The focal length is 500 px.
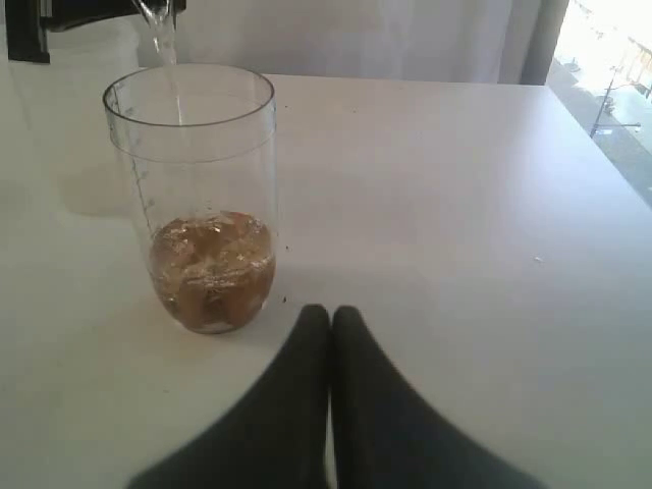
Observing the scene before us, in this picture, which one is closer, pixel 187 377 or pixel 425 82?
pixel 187 377

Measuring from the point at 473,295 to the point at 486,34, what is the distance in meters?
0.550

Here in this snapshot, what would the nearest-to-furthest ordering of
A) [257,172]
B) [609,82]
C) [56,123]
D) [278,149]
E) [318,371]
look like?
[318,371] → [257,172] → [56,123] → [278,149] → [609,82]

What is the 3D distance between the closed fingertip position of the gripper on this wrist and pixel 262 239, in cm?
18.4

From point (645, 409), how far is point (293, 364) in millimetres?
299

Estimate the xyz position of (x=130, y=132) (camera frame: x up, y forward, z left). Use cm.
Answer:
(4.3, 23.8, 9.1)

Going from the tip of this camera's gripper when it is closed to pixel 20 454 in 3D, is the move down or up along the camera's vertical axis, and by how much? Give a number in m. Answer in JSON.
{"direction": "down", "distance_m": 0.087}

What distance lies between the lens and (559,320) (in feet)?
1.164

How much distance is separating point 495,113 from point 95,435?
56.8 centimetres

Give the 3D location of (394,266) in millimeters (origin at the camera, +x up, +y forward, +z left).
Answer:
(-33, 397, -55)

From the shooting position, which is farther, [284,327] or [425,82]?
[425,82]

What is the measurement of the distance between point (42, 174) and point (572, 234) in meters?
0.495

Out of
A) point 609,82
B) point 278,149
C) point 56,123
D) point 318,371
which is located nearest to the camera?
point 318,371

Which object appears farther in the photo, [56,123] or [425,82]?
[425,82]

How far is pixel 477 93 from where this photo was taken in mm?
701

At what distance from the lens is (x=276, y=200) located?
46.3 centimetres

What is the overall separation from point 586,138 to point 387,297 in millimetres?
379

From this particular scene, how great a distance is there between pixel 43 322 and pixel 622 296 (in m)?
0.412

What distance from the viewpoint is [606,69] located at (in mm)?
1667

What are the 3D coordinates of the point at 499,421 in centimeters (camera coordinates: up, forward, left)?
(-11.3, 28.9, -10.0)

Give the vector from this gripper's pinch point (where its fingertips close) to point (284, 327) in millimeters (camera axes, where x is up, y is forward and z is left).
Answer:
(-37, 222, 29)

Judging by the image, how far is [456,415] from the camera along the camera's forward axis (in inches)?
11.47

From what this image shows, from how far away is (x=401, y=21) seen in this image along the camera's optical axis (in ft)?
2.448

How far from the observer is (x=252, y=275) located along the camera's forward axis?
30.9cm

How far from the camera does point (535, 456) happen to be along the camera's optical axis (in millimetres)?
273

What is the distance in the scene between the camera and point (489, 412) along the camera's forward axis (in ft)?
0.964

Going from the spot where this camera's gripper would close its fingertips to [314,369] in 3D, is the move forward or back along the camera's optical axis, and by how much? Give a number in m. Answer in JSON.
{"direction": "back", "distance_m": 0.033}
